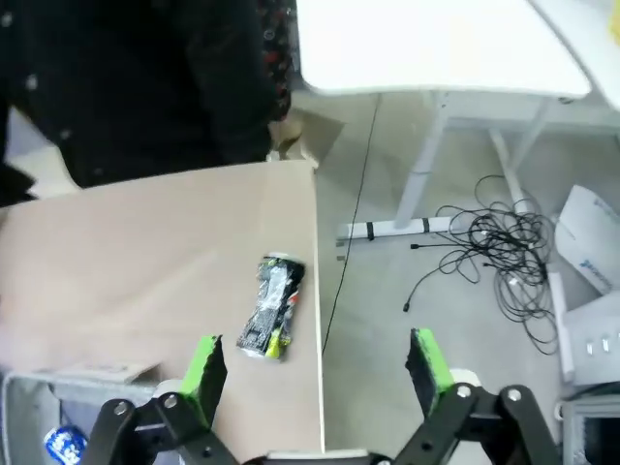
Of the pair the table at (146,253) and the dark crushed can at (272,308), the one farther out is the table.
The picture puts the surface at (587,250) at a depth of 1.115 metres.
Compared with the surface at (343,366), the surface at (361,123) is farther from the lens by 0.427 metres.
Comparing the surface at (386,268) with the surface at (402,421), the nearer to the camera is the surface at (402,421).
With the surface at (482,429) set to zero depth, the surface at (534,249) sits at 1.166 metres.
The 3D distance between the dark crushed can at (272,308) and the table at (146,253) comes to 0.212 metres.
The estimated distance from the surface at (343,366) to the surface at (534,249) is 0.927 metres.
